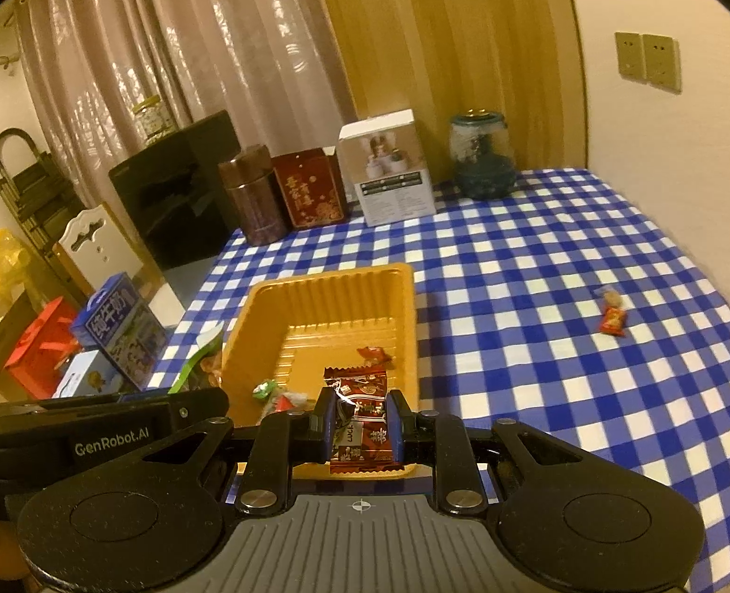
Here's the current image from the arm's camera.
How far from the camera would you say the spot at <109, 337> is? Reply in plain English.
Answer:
The spot at <109, 337> appears at a camera distance of 74.6 cm.
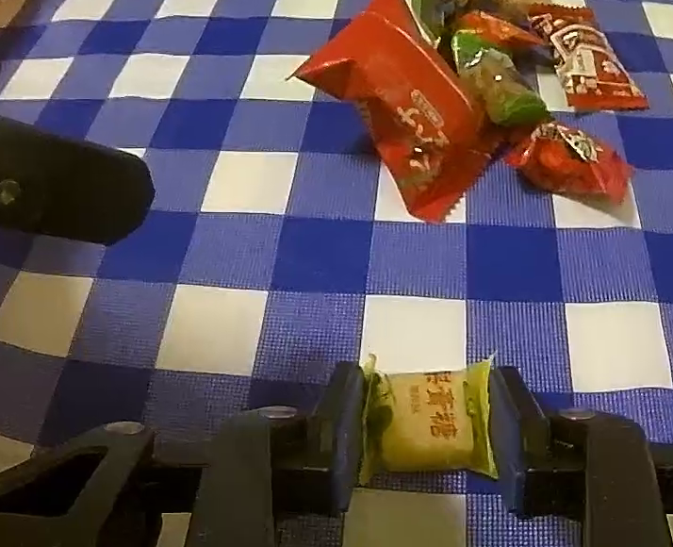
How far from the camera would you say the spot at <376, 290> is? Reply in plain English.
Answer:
The spot at <376, 290> appears at a camera distance of 19.5 cm.
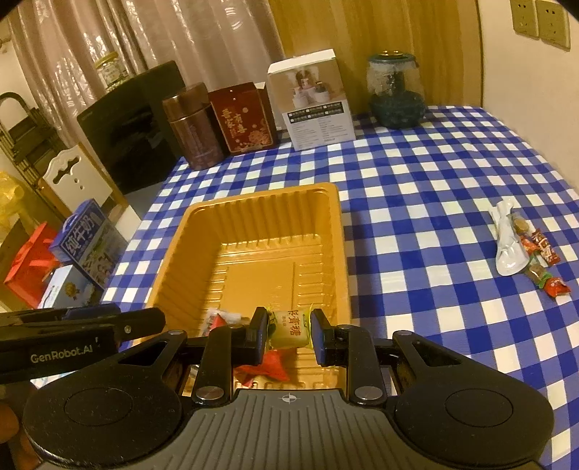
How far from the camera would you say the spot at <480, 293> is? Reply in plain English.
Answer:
The spot at <480, 293> appears at a camera distance of 23.7 cm.
